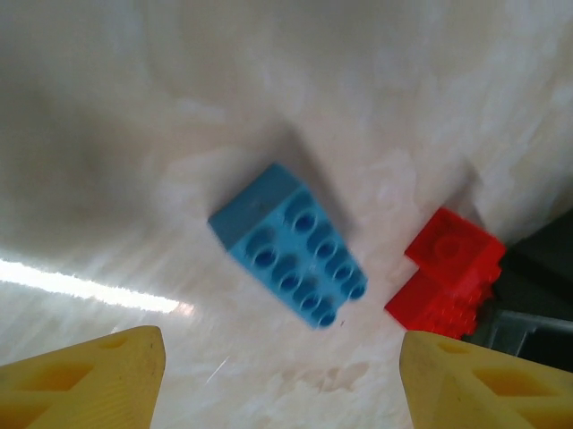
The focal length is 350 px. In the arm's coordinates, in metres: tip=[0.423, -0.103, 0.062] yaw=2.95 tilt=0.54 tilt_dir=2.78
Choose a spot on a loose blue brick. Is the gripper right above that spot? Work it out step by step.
Loose blue brick: at (288, 243)
Spot straight below the gripper: (218, 254)
Offset right in the image ≈ 0.017 m
Offset up in the image ≈ 0.011 m
Image right, in the arm's axes = (cos(yaw), sin(yaw)) = (cos(2.95), sin(2.95)) = (-0.982, 0.190)
Image up, in the arm's axes = (-sin(yaw), cos(yaw)) = (-0.190, -0.982)
Move = offset right × image right + offset up × image up = 0.017 × (-0.982, 0.190) + 0.011 × (-0.190, -0.982) = (-0.019, -0.008) m
New position = tip + move = (0.423, -0.103) + (-0.019, -0.008) = (0.404, -0.111) m
Distance to move = √((-0.019)² + (-0.008)²) = 0.021 m
Lined up (within 0.02 m)? 0.021 ≥ 0.02, so no
